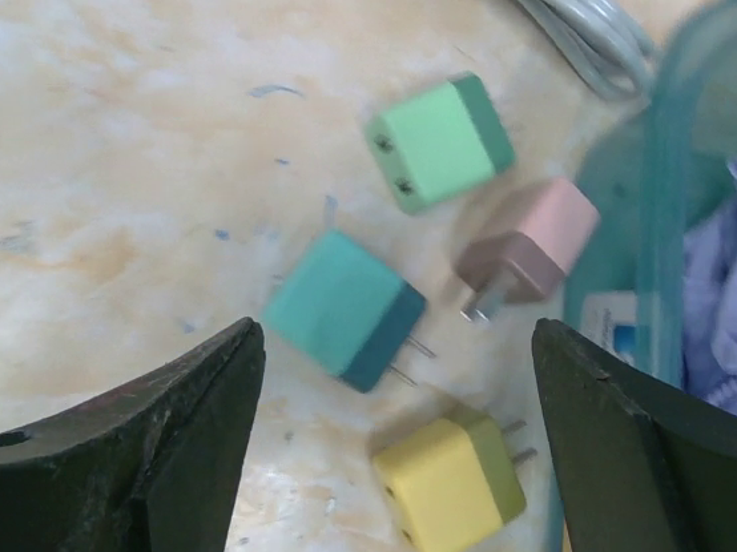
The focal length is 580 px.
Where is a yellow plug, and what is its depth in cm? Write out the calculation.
Location: (447, 470)
Edge pixels: (395, 515), (509, 454)
Apparent size = sqrt((509 - 395)**2 + (515 - 454)**2) = 129 px
Actual size ~ 4.7 cm
Distance = focal length * actual size / apparent size = 580 * 4.7 / 129 = 21.1 cm
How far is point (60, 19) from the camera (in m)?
0.192
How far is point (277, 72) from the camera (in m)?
0.220
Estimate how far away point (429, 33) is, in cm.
24.8
